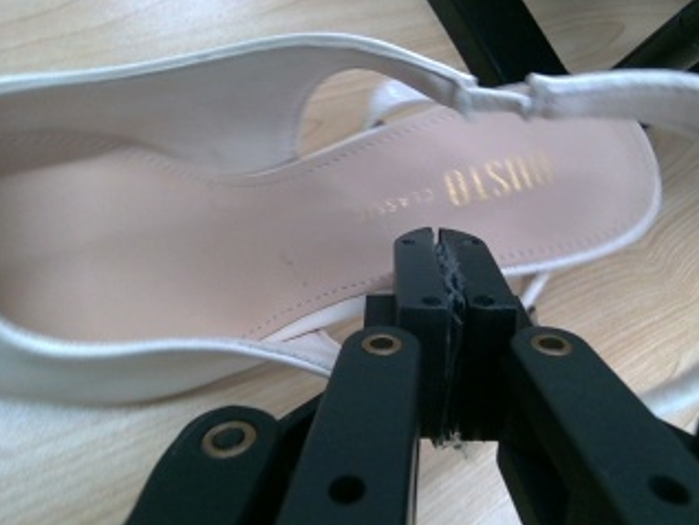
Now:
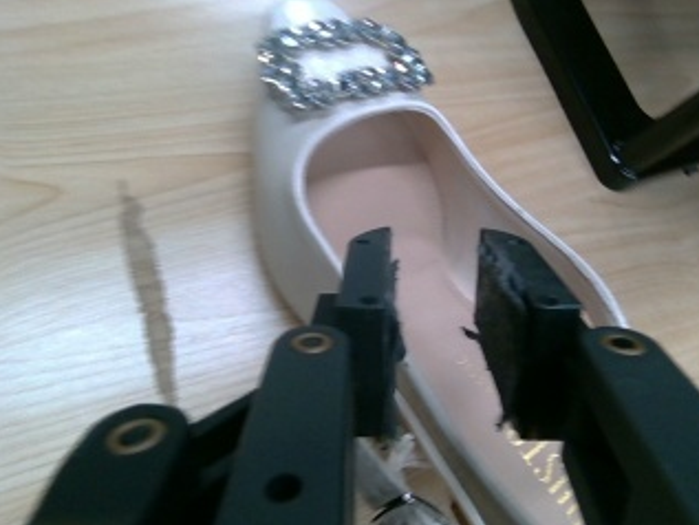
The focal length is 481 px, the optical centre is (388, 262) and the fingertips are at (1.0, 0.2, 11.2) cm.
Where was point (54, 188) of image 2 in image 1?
out of view
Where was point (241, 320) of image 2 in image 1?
[57, 448]
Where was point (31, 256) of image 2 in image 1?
out of view
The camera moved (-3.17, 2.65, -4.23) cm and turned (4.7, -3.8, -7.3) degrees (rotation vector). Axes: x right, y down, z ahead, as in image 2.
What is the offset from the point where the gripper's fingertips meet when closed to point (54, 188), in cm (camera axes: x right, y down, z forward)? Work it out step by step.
In image 1: out of view, so can't triangulate
Depth by eye ≈ 16.0 cm
Right of the camera ≈ -11.3 cm
Down from the camera ≈ -2.5 cm
Offset = (right, down, depth) - fingertips = (-11.3, -2.5, 16.0) - (1.0, 0.2, 11.2) = (-12.3, -2.7, 4.8) cm
Between the fingers? no
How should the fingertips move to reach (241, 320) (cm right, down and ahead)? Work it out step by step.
In image 1: (57, 448)
Lens distortion: small
Without the rotation = (57, 448) rotated by (-4.7, 3.8, 7.3) degrees = (70, 444)
Disparity in x = 70 - 241 = -171 px
Pixels from centre = 70 - 388 = -318 px
Depth = (focal length · move right - pixels from centre · move ahead) / disparity = (481 · (-3.17) - (-318) · (-4.23)) / (-171) = (-1524.77 - 1345.14) / (-171) = -2869.91 / (-171) = 16.8 cm
Right of the camera = (x - centre x) · depth / focal length = (241 - 388) · 16.8 / 481 = -5.1 cm
Down from the camera = (y - centre y) · depth / focal length = (320 - 262) · 16.8 / 481 = 2.0 cm
Offset = (right, down, depth) - fingertips = (-5.1, 2.0, 16.8) - (1.0, 0.2, 11.2) = (-6.1, 1.8, 5.6) cm
Between the fingers? no
